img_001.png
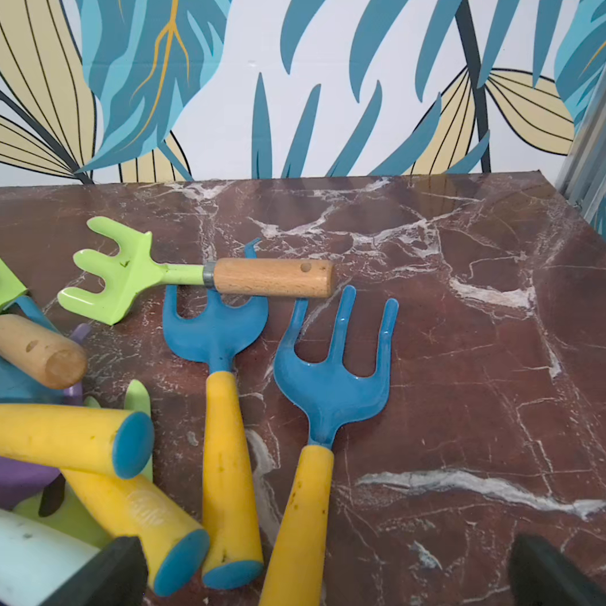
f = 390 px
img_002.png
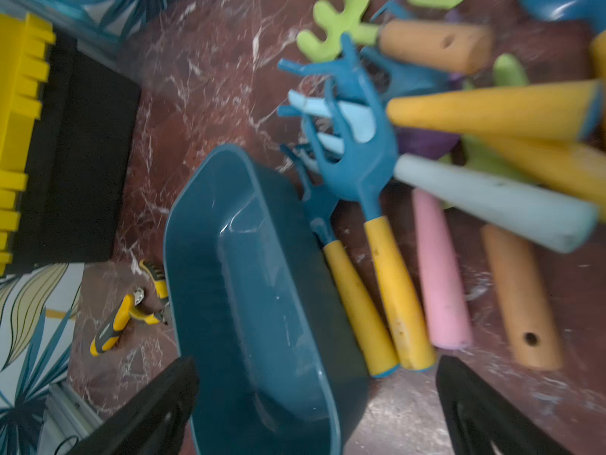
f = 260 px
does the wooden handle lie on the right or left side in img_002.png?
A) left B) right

B

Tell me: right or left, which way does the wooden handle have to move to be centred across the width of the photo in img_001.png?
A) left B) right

B

